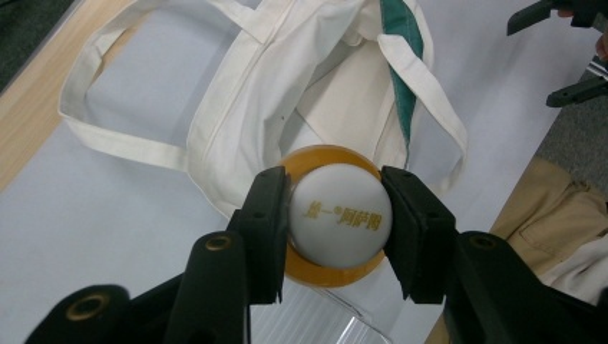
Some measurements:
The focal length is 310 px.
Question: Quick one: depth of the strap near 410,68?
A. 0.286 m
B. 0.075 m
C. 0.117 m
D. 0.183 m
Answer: A. 0.286 m

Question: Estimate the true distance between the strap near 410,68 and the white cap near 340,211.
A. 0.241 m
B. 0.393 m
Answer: A. 0.241 m

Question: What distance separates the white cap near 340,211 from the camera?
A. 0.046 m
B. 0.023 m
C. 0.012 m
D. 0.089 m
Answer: D. 0.089 m

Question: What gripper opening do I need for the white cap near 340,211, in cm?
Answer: 2.9 cm

